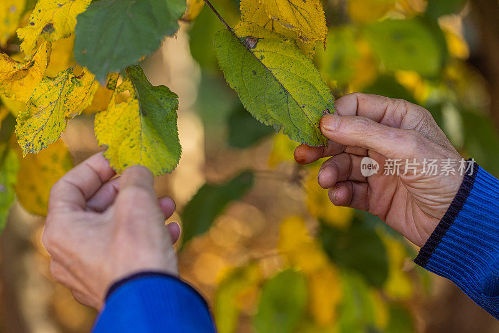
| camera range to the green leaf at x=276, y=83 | 38.1cm. |
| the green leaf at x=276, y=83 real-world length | 9.3cm. |
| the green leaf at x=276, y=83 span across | 4.9cm. |
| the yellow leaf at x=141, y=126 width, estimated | 4.9cm. |
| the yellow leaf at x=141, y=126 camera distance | 36.6cm. |
